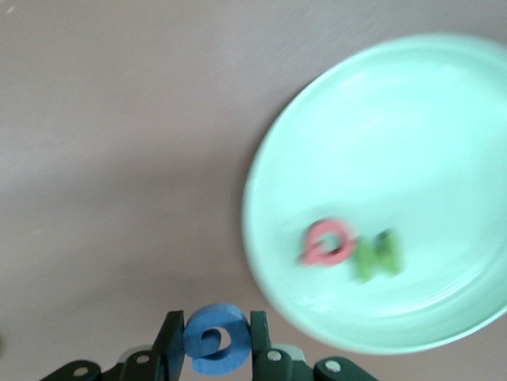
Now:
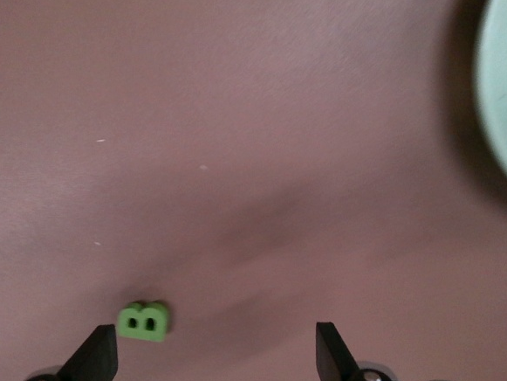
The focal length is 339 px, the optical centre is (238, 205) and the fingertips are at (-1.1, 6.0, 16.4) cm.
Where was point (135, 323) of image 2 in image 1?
out of view
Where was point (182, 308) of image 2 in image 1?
[11, 340]
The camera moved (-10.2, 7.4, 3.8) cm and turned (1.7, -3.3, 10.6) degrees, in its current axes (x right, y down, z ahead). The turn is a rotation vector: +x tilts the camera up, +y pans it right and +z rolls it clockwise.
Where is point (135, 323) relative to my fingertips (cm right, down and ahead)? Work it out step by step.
Match in image 1: out of view, so can't triangulate
Depth by eye ≈ 23.1 cm
Right of the camera = (x - centre x) * depth / focal length = (135 - 238) * 23.1 / 339 = -7.0 cm
Down from the camera = (y - centre y) * depth / focal length = (323 - 205) * 23.1 / 339 = 8.0 cm
From the fingertips = (right, down, depth) - fingertips = (-7.0, 8.0, 23.1) - (-1.1, 6.0, 16.4) = (-5.9, 2.0, 6.7) cm
Would closing now pinch that exact spot? no
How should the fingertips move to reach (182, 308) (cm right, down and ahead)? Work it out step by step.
Match in image 1: (11, 340)
Lens distortion: small
Corrected for the turn = (11, 340) rotated by (-1.7, 3.3, -10.6) degrees = (64, 384)
Parallax in x = 64 - 182 = -118 px
Pixels from centre = 64 - 238 = -174 px
Depth = (focal length * move right - pixels from centre * move ahead) / parallax = (339 * (-10.2) - (-174) * 3.8) / (-118) = (-3457.8 - (-661.2)) / (-118) = -2796.6 / (-118) = 23.7 cm
Right of the camera = (x - centre x) * depth / focal length = (182 - 238) * 23.7 / 339 = -3.9 cm
Down from the camera = (y - centre y) * depth / focal length = (308 - 205) * 23.7 / 339 = 7.2 cm
From the fingertips = (right, down, depth) - fingertips = (-3.9, 7.2, 23.7) - (-1.1, 6.0, 16.4) = (-2.8, 1.2, 7.3) cm
Would closing now pinch that exact spot? no
